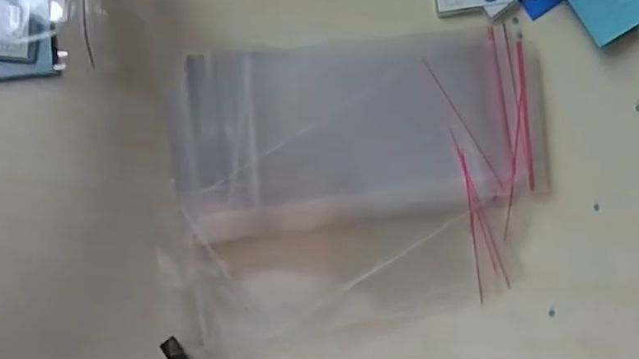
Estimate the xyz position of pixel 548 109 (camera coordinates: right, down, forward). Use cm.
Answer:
(13.8, -4.2, 36.3)

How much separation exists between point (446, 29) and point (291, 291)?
0.593 ft

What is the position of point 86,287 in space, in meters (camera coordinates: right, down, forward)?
(-0.133, 0.062, 0.358)

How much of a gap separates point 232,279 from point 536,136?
196 mm

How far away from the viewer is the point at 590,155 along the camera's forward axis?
0.36m

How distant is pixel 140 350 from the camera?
354 millimetres

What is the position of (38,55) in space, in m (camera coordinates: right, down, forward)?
(-0.165, -0.073, 0.368)

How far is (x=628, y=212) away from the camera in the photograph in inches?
14.29

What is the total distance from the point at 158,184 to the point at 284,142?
77 millimetres

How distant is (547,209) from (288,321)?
0.17 m

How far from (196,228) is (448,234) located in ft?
0.47

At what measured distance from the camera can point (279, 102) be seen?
35.7 centimetres

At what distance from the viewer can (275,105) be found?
1.169 feet

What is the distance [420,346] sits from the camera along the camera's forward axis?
0.35 metres

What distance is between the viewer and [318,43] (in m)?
0.36

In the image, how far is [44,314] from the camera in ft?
1.16

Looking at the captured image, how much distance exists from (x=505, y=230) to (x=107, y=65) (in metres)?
0.25

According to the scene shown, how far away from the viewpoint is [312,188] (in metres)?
0.36
